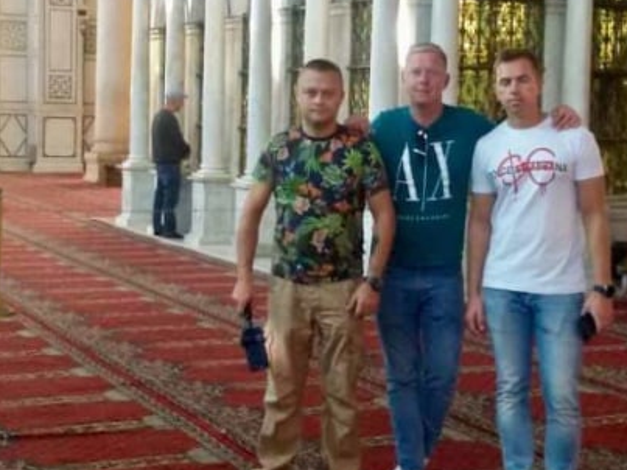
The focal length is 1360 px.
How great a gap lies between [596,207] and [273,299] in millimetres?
989

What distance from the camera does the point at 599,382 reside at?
241 inches

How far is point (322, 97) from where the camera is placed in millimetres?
3918

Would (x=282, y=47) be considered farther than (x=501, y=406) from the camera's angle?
Yes

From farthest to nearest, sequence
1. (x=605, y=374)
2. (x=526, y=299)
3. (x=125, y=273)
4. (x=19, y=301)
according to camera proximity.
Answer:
(x=125, y=273) > (x=19, y=301) > (x=605, y=374) > (x=526, y=299)

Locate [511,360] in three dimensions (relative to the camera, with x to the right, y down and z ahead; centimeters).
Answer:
(56, 36, 389)

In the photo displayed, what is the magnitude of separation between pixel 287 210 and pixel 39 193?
1444 centimetres

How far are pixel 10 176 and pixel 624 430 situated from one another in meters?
17.8

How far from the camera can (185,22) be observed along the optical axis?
41.1 feet

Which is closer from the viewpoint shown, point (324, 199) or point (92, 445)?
point (324, 199)

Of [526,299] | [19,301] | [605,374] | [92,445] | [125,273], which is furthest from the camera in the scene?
[125,273]

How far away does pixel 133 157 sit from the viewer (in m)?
13.4

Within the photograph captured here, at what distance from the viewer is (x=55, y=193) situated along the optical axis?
1805cm

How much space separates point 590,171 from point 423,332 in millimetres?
702

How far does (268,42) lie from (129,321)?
403 cm

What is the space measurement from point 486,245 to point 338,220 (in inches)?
17.1

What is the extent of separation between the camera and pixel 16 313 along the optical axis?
7.73 meters

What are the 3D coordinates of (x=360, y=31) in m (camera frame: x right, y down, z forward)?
(0.34, -1.48, 9.92)

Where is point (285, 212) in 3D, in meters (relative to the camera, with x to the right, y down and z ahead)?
(-0.08, -0.07, 4.00)

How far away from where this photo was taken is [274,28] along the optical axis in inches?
419

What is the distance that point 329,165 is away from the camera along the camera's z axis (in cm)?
394

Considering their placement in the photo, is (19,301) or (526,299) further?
(19,301)

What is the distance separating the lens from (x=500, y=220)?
12.8ft
